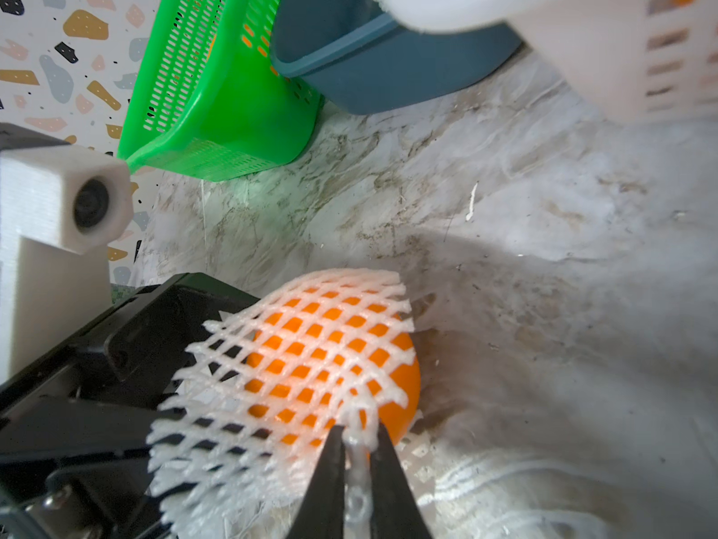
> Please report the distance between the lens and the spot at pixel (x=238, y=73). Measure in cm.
19.0
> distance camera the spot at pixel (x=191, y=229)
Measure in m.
0.408
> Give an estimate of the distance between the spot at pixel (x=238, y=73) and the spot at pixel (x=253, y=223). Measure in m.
0.134
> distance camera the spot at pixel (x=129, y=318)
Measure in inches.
5.2
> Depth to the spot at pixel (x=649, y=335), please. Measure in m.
0.102
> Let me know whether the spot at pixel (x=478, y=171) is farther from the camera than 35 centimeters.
Nope.
